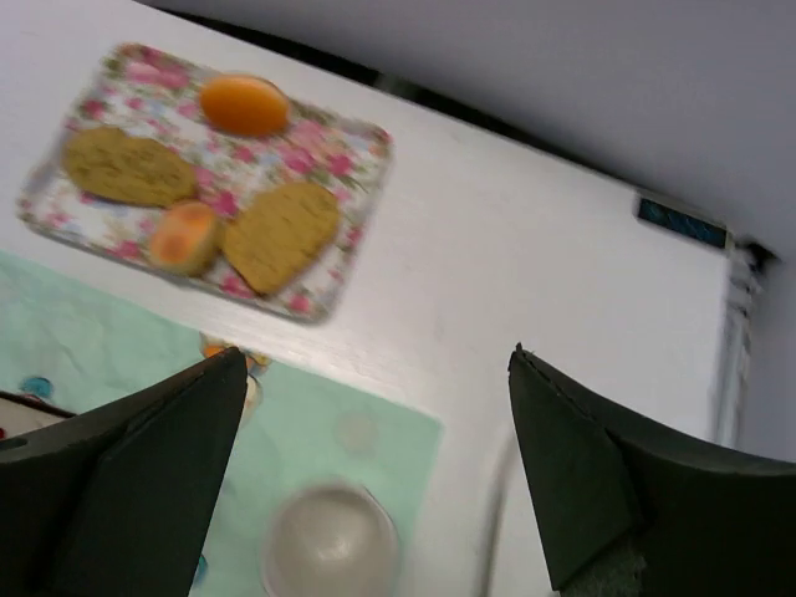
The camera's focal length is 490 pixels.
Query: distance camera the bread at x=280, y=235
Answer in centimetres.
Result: 43.1 centimetres
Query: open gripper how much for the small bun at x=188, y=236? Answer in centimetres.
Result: 5.0 centimetres
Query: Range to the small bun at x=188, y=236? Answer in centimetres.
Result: 39.3 centimetres
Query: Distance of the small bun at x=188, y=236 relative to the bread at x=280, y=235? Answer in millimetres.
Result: 76 millimetres
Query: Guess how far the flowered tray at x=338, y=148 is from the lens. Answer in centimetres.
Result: 48.7 centimetres
